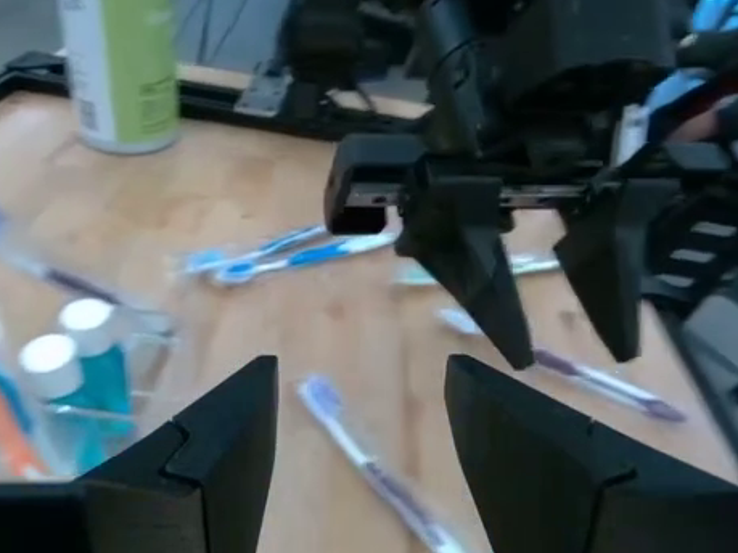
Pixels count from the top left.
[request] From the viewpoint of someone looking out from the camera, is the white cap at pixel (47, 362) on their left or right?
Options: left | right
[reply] left
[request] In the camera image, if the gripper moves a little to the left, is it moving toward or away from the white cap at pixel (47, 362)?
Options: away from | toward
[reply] toward
